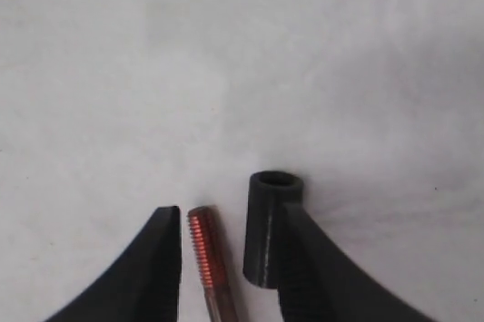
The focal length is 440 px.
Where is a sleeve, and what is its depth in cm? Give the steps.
Position in the image: (268, 231)
Edge pixels: (268, 289), (277, 170)
Apparent size = √((277 - 268)² + (289 - 170)²) = 119 px
True size ≈ 3.8 cm
Depth = focal length · true size / apparent size = 440 · 3.8 / 119 = 14.1 cm
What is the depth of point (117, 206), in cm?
17.5
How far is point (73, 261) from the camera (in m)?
0.184
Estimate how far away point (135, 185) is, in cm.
17.2
